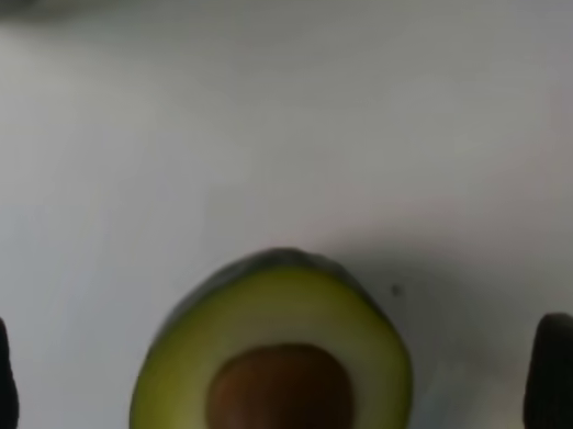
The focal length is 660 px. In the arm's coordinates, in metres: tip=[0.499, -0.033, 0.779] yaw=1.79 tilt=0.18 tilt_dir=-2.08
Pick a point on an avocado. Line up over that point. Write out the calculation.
Avocado: at (270, 308)
Spot straight below the gripper: (277, 289)
Offset right in the picture ~ -0.001 m
Offset up in the picture ~ -0.004 m
Picture right, in the arm's axes = (cos(yaw), sin(yaw)) = (cos(1.79), sin(1.79)) = (-0.217, 0.976)
Picture up, in the arm's axes = (-sin(yaw), cos(yaw)) = (-0.976, -0.217)
Move = offset right * picture right + offset up * picture up = -0.001 * (-0.217, 0.976) + (-0.004) * (-0.976, -0.217) = (0.004, 0.000) m
New position = tip + move = (0.499, -0.033) + (0.004, 0.000) = (0.503, -0.033) m
Length of the move = sqrt(0.004**2 + 0.000**2) = 0.004 m
Already lined up (within 0.02 m)? 0.004 < 0.02, so yes
